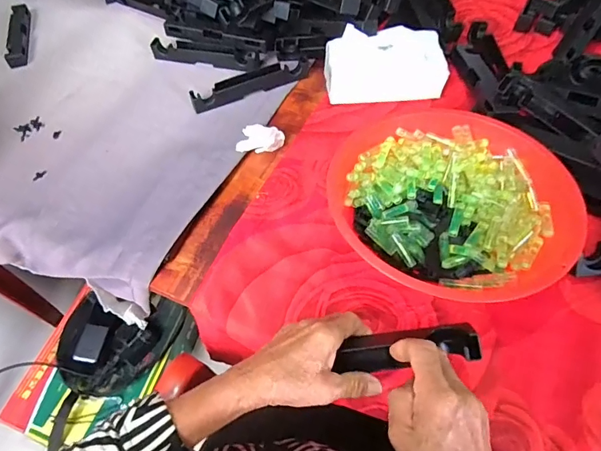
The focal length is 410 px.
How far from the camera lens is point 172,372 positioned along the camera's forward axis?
0.45 metres

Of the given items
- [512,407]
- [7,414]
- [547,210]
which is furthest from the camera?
[7,414]

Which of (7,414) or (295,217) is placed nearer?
(295,217)

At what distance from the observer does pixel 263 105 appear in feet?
2.11

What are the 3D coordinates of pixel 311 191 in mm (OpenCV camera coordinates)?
(12, -45, 548)

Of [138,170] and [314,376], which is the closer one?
[314,376]

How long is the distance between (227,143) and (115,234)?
0.20 metres

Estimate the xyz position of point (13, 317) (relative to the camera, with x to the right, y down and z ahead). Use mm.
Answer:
(-764, 244, 1016)

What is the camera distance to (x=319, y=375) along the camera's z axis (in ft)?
1.12

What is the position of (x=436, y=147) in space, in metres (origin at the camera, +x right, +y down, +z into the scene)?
(0.161, -0.093, 0.514)

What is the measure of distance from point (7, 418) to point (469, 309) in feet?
2.94

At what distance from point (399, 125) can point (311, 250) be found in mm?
195

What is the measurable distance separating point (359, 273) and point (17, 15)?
2.891 ft

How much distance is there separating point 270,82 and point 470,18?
0.40 metres

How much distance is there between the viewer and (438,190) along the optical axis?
505mm

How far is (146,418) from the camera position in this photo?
0.32m

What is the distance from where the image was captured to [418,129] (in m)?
0.53

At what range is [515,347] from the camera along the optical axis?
43.9 centimetres

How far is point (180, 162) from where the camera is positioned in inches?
22.02

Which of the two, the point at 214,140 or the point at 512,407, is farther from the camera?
the point at 214,140

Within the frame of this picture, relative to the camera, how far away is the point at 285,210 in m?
0.53

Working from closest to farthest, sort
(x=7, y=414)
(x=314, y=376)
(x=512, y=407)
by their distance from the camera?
(x=314, y=376) → (x=512, y=407) → (x=7, y=414)

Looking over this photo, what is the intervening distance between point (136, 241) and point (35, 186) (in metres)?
0.21
